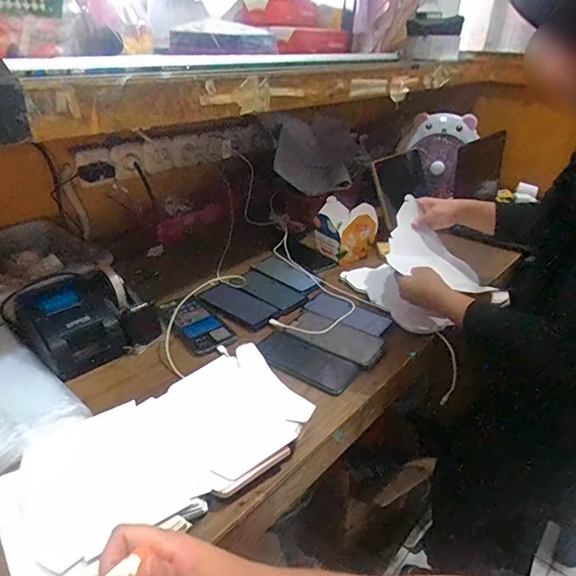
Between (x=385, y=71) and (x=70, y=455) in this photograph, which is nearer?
(x=70, y=455)

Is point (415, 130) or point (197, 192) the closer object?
point (197, 192)

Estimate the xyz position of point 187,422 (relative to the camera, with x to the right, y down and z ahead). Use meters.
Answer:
(-0.125, 0.167, 0.558)

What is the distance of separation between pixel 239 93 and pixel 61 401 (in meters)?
0.519

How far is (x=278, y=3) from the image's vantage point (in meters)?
1.124

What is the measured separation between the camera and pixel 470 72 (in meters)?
1.119

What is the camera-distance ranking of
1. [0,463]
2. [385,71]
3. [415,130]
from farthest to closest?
[415,130], [385,71], [0,463]

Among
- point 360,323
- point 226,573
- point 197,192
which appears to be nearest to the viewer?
point 226,573

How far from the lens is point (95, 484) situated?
0.479 meters

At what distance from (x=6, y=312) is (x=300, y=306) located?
0.468m

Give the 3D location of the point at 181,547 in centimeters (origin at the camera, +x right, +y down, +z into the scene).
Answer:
(-6.8, 16.5, 28.5)

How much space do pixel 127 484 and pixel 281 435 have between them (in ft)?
0.575

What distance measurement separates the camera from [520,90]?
3.386ft

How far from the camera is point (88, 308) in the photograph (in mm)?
691

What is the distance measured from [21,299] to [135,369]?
21.7 centimetres

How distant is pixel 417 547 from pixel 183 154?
1088 millimetres

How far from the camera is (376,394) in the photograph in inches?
24.31

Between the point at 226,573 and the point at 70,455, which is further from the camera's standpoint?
the point at 70,455

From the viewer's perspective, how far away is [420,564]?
1.124 metres

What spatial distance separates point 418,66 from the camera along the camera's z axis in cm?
113.3

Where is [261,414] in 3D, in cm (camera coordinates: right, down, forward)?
(-3.3, 15.7, 55.9)

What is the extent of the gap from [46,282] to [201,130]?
0.359 m

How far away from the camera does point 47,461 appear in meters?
0.500
